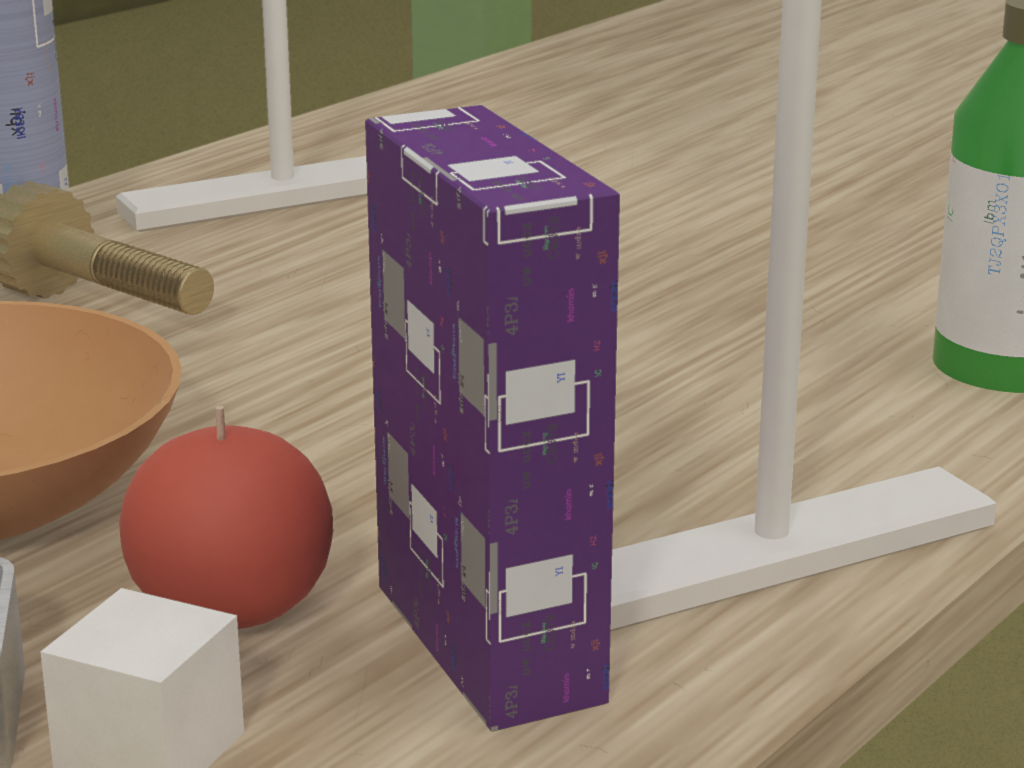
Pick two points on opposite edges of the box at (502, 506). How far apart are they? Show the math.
True span ≈ 17.6 cm
Opposite edges: (490, 110), (509, 727)
Apparent span = √((509 - 490)² + (727 - 110)²) = 617 px
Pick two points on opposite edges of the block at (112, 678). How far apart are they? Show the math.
True span ≈ 5.3 cm
Opposite edges: (43, 678), (240, 678)
Apparent span = 240 - 43 = 197 px
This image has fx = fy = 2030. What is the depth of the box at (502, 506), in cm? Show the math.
Distance = focal length × true span / apparent span = 2030 × 17.6 / 617 = 57.9 cm
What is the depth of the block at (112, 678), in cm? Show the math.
Distance = focal length × true span / apparent span = 2030 × 5.3 / 197 = 54.6 cm
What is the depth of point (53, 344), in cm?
74.9
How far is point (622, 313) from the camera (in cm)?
86.1
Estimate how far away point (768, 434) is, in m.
0.634
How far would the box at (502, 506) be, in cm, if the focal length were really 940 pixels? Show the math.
Distance = focal length × true span / apparent span = 940 × 17.6 / 617 = 26.8 cm
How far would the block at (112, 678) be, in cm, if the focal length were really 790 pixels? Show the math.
Distance = focal length × true span / apparent span = 790 × 5.3 / 197 = 21.3 cm
